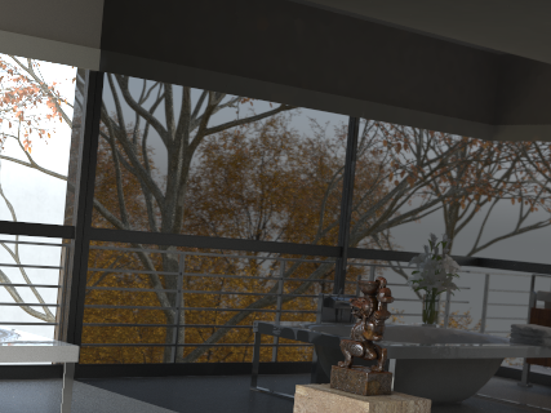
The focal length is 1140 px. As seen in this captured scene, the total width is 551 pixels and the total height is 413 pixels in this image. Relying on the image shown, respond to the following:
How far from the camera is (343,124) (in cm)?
617

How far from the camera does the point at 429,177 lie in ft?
18.7

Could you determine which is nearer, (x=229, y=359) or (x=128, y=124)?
(x=229, y=359)

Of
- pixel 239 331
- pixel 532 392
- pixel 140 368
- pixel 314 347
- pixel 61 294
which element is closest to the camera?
pixel 532 392

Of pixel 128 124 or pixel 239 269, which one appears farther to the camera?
pixel 128 124

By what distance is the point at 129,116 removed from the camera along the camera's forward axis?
7680mm

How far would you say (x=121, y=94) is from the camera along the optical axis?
7768 mm

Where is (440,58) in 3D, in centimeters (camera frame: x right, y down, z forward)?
(81, -72, 571)

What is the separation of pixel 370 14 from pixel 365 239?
1.18 m

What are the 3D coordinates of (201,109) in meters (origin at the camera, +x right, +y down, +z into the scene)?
(-0.46, -0.60, 7.10)

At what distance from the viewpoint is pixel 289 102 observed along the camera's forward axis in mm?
6504

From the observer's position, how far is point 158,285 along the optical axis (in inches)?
287

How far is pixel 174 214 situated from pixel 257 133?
890 mm

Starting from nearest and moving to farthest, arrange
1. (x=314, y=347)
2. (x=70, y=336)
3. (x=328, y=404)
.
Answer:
1. (x=328, y=404)
2. (x=314, y=347)
3. (x=70, y=336)

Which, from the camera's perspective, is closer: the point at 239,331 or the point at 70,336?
the point at 239,331

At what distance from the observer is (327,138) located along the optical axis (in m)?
6.26

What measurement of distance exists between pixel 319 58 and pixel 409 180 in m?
0.98

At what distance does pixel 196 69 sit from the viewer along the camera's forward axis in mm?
7166

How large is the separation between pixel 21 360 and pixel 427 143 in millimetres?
2279

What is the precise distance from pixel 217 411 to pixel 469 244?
2069 mm

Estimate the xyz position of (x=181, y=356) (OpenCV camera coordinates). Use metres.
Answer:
(-0.59, 0.93, 7.06)

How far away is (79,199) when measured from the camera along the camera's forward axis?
7.97 meters

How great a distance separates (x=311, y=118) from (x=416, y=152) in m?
0.80
